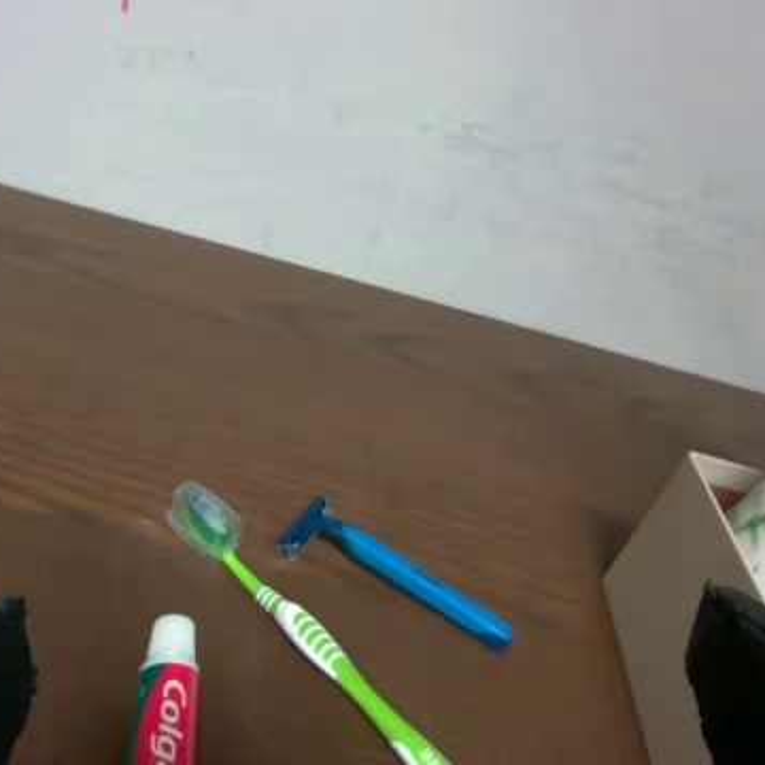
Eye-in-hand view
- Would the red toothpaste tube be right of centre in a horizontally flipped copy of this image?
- Yes.
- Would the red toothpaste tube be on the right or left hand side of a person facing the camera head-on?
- Right.
